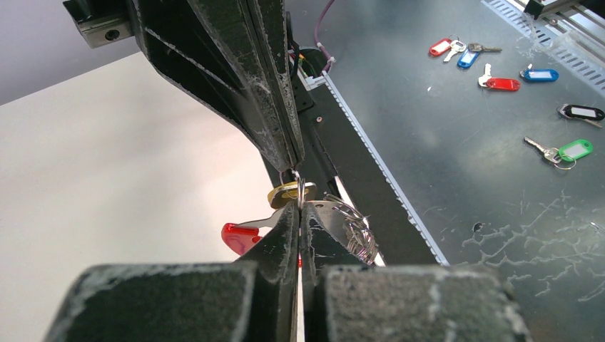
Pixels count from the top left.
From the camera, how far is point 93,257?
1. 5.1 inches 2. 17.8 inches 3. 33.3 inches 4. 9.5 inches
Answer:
2
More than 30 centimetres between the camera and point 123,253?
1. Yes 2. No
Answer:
1
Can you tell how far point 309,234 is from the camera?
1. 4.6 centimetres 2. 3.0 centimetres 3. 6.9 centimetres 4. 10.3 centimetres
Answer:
4
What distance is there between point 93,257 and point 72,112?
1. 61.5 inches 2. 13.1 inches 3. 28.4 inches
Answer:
2
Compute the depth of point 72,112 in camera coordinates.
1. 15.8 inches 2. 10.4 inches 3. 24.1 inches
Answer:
3
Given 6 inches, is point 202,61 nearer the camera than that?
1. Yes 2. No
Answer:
1
